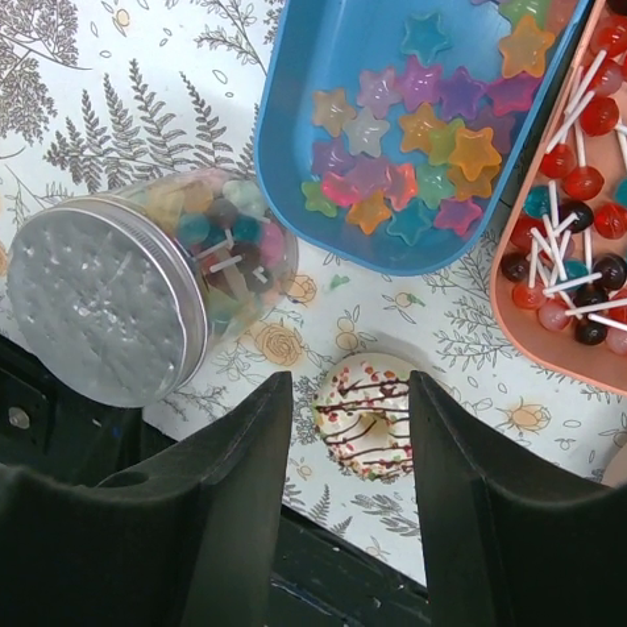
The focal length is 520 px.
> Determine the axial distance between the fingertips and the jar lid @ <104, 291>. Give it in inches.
approximately 2.0 in
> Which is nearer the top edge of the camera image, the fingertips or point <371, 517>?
the fingertips
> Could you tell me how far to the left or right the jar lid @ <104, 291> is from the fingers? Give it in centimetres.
left: 9.3 cm
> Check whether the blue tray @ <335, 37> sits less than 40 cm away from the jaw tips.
yes
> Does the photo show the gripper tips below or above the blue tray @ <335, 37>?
below
